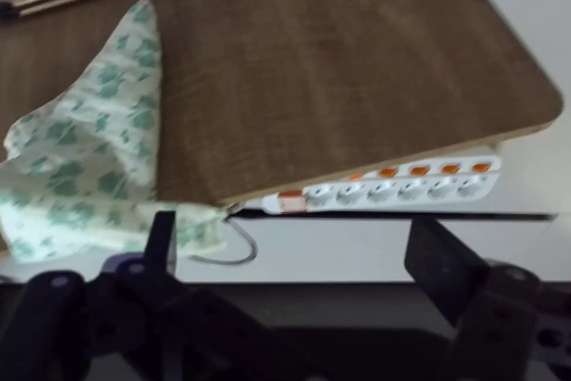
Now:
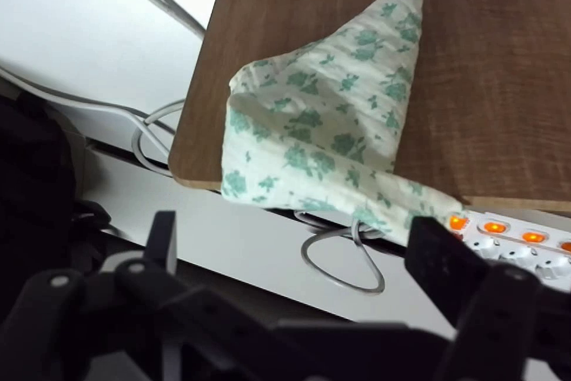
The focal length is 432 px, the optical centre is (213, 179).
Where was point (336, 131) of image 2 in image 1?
[99, 173]
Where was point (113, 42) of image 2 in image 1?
out of view
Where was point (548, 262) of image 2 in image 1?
[374, 187]
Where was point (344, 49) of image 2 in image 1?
[90, 90]
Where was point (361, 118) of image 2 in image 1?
[119, 154]
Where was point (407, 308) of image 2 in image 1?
[289, 256]
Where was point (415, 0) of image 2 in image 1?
[147, 24]
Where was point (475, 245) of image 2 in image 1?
[315, 191]
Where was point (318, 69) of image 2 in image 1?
[73, 115]
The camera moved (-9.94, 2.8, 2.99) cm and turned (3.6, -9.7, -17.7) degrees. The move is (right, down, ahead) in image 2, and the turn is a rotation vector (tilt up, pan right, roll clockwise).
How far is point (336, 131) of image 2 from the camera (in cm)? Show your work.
Match in image 1: (99, 173)
Lens distortion: small
Corrected for the turn = (99, 173) rotated by (-3.6, 9.7, 17.7) degrees = (176, 177)
Parallax in x = 176 - 336 = -160 px
Pixels from centre = 176 - 213 = -37 px
Depth = (focal length · move right - pixels from centre · move ahead) / parallax = (432 · (-9.94) - (-37) · 2.99) / (-160) = (-4294.08 - (-110.63)) / (-160) = -4183.45 / (-160) = 26.1 cm
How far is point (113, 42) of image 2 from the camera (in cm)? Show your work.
Match in image 1: out of view, so can't triangulate
Depth ≈ 51.1 cm
